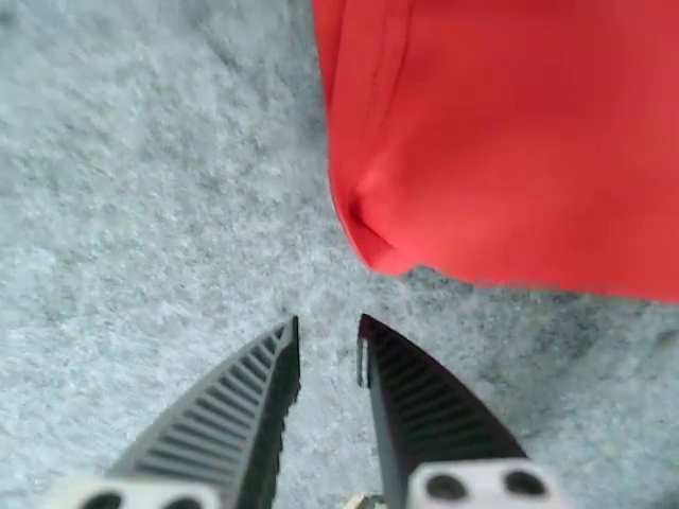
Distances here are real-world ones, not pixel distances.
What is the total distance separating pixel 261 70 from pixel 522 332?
14.9 centimetres

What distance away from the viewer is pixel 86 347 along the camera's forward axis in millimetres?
197

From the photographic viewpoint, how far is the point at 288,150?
0.164 m

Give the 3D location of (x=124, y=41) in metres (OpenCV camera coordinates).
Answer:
(-0.064, -0.065, 0.145)

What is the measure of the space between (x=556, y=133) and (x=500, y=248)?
0.045 metres

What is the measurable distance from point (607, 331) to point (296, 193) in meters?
0.148

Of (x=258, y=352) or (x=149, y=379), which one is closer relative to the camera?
(x=258, y=352)

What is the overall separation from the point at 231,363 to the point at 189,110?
0.089 meters

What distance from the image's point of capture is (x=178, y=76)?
15.1cm

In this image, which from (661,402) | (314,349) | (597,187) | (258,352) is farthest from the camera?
(661,402)

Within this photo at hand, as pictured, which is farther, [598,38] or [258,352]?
[598,38]

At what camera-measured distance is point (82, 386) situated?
0.678 ft

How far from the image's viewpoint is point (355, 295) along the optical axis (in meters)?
0.191

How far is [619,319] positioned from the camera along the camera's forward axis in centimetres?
20.7

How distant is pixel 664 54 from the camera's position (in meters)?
0.155

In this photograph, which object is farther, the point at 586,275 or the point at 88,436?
the point at 88,436

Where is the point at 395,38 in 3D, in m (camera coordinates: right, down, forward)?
(0.018, -0.067, 0.149)

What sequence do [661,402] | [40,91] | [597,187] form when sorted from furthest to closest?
[661,402] > [597,187] > [40,91]

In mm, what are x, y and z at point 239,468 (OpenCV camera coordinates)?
(-16, 35, 79)

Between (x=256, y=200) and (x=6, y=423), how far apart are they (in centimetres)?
15.8

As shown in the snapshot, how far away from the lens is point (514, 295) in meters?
0.197

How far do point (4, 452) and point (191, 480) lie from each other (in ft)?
0.671

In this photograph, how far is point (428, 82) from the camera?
0.157 m
